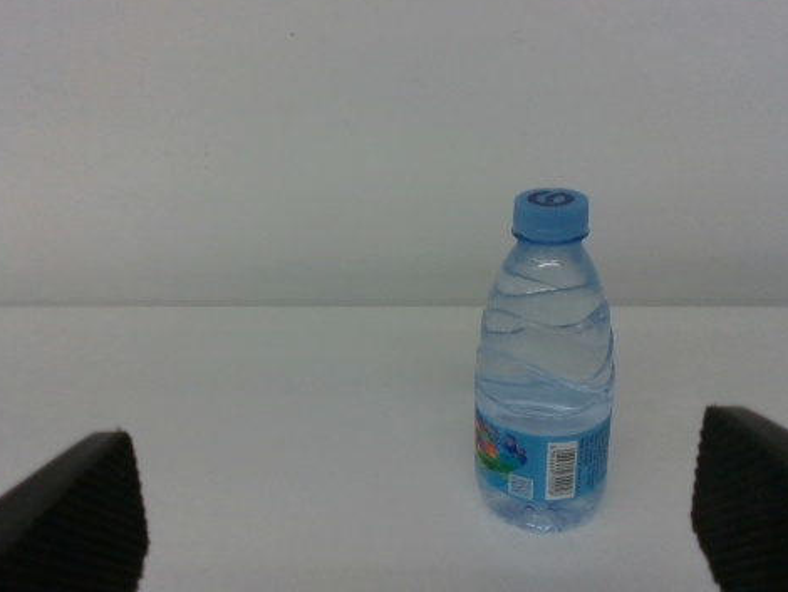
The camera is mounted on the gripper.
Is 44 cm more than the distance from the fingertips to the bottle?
yes

